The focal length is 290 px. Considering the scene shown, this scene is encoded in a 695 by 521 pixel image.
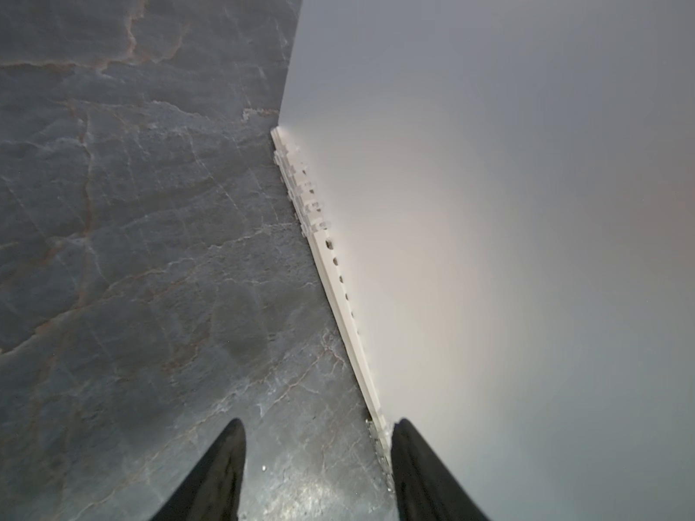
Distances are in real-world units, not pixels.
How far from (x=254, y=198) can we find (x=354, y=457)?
0.136 metres

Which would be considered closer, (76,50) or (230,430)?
(230,430)

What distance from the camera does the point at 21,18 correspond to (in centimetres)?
9.6

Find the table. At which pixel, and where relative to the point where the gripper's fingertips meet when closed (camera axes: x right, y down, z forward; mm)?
[65,225], offset (-93, -63, 2)

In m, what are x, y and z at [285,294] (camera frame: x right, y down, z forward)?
(-0.032, 0.016, 0.143)

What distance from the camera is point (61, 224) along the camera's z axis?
0.314 feet

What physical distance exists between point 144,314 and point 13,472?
0.056m

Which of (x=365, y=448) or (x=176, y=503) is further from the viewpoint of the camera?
(x=365, y=448)

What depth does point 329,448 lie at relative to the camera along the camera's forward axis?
14.6 cm

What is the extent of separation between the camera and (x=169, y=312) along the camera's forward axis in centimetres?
11.2

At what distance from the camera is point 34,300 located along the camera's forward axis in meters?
0.089

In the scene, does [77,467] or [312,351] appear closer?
[77,467]

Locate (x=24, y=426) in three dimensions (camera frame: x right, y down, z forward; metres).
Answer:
(-0.104, 0.050, 0.084)

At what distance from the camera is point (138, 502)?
0.099 metres

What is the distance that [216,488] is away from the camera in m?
0.064

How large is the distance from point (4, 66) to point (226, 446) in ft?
0.467

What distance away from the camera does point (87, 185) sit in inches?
4.00

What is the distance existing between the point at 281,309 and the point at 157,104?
0.334 feet
